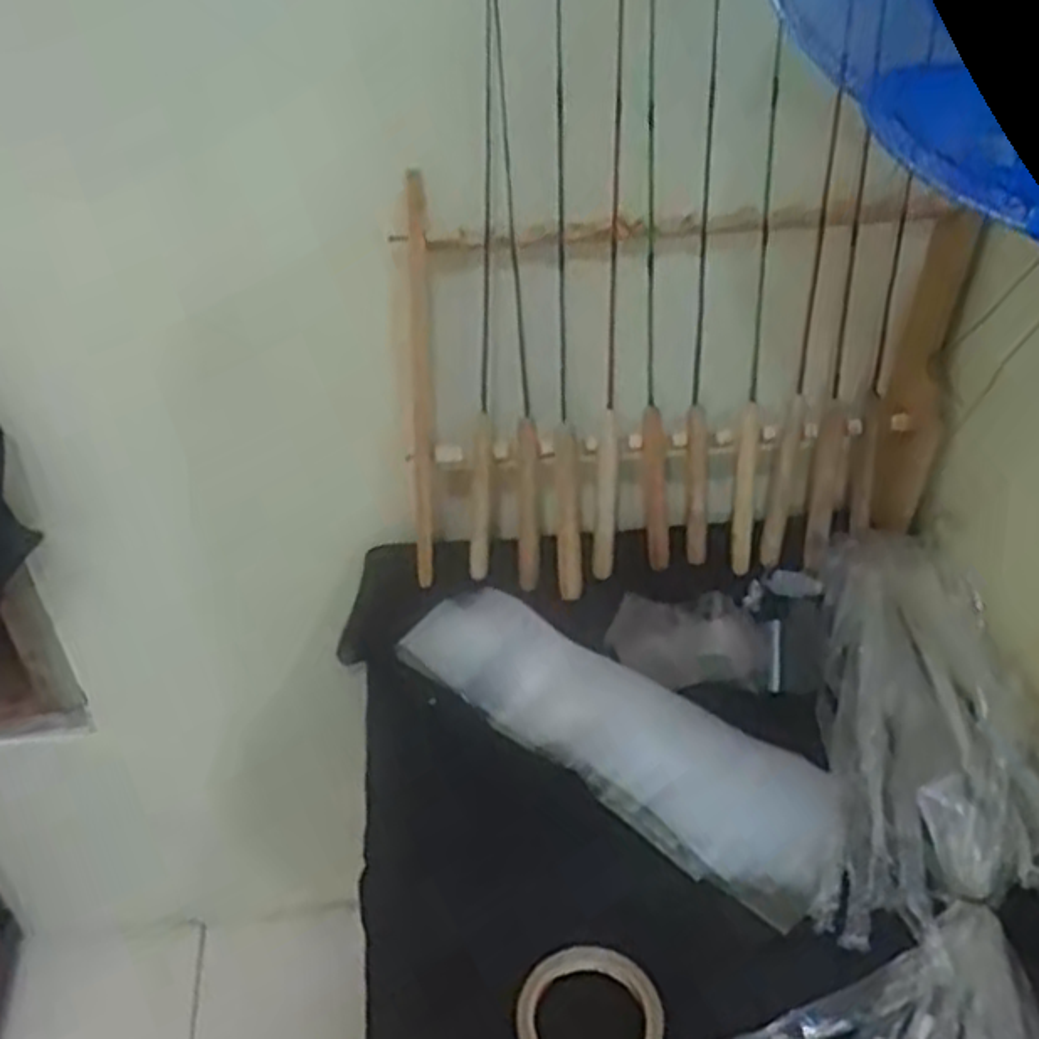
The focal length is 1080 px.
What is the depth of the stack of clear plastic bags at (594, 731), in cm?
87.0
